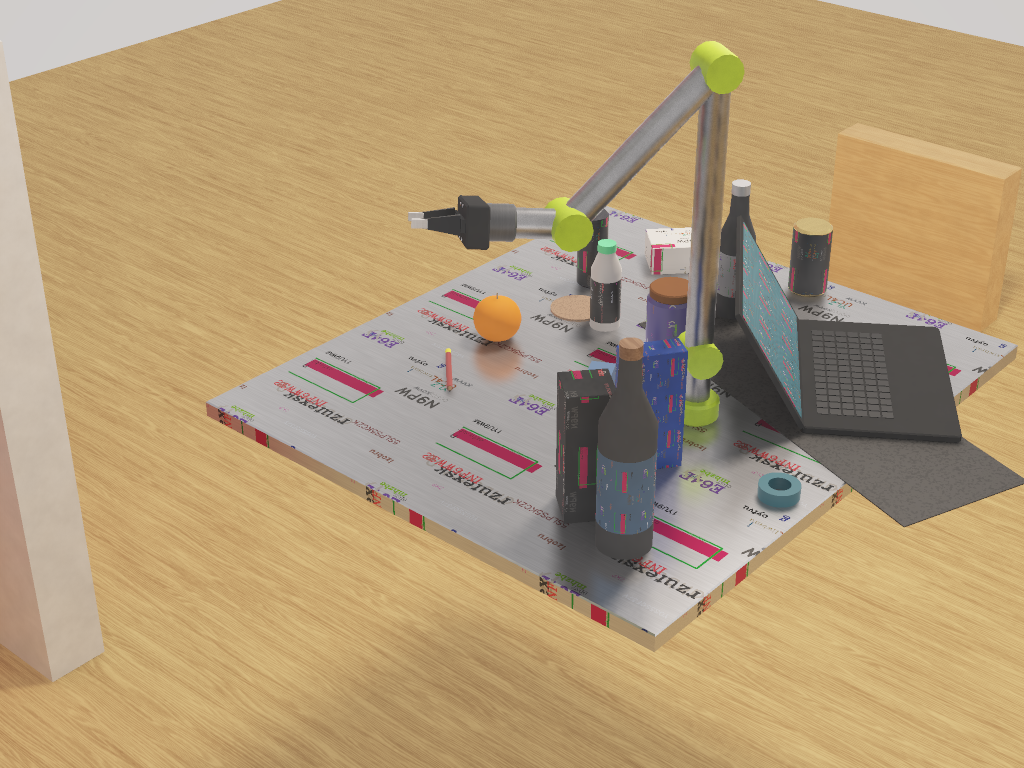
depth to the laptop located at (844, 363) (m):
2.51
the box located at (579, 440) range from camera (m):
2.10
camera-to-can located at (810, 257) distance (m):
2.70
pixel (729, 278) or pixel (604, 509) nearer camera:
pixel (604, 509)
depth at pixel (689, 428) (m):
2.37
